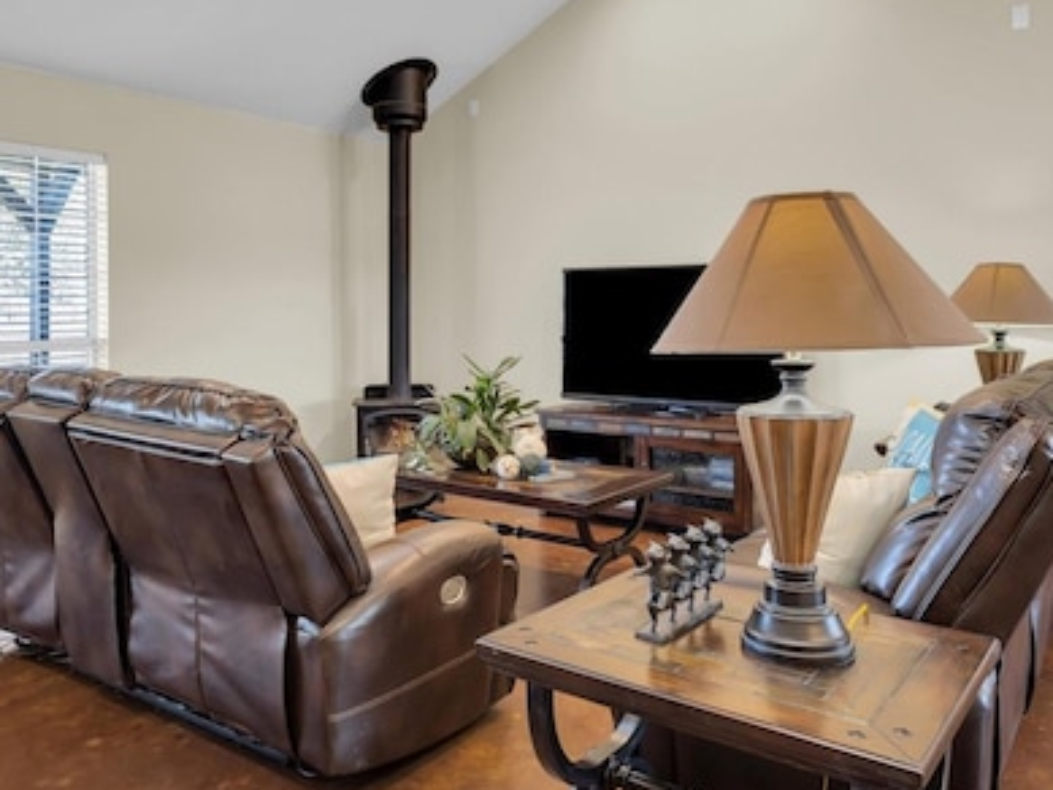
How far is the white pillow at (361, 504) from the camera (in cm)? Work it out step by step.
Edge pixels: (365, 457), (365, 547)
True size ~ 25.5 cm
Size in the image = 547 - 457 = 90 px
Focal length ~ 910 px
Distance from the camera = focal length * true size / size in the image = 910 * 25.5 / 90 = 257.8 cm
